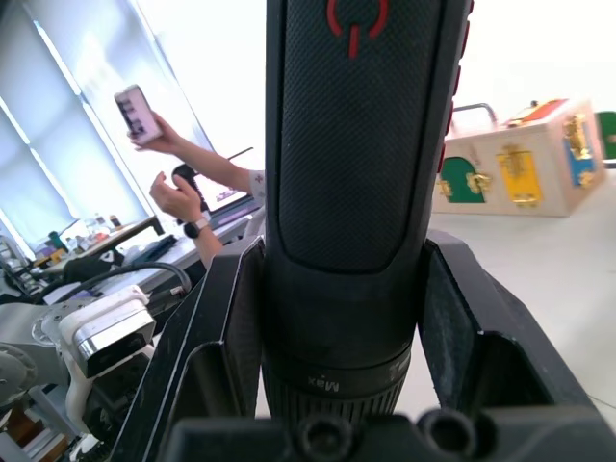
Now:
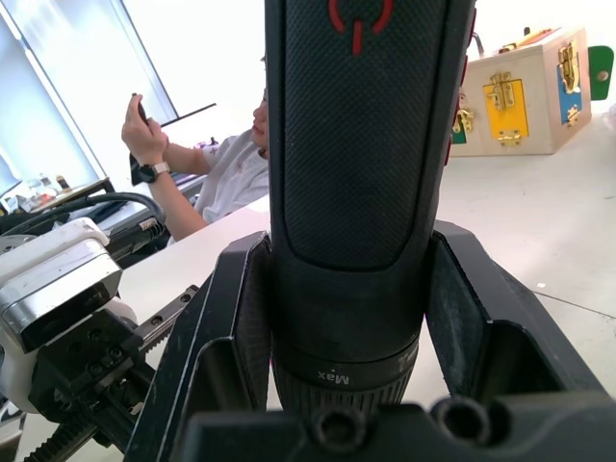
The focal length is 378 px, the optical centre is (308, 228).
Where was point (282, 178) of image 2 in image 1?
on the gripper
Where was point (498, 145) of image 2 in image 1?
[514, 206]
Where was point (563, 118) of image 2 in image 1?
[574, 183]
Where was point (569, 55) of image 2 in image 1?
[574, 127]
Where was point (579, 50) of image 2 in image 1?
[586, 119]
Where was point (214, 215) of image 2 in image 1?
hidden
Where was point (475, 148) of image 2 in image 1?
[494, 208]
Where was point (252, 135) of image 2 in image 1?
hidden
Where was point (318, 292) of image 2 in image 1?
on the gripper
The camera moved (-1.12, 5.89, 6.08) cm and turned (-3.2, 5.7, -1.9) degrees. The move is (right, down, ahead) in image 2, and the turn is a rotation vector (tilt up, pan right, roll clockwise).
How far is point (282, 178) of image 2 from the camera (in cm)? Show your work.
In image 1: it moves with the camera, so can't triangulate
Depth ≈ 7.0 cm
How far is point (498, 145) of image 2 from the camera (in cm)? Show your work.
In image 1: (514, 206)
Lens distortion: small
Corrected for the turn = (514, 206) rotated by (3.2, -5.7, 1.9) degrees = (469, 192)
Shift in y = 192 − 145 = 47 px
Pixels from centre = 192 − 228 = -36 px
Depth = (focal length × move down − pixels from centre × move ahead) / shift = (378 × 5.89 − (-36) × 6.08) / 47 = (2226.42 − (-218.88)) / 47 = 2445.3 / 47 = 52.0 cm
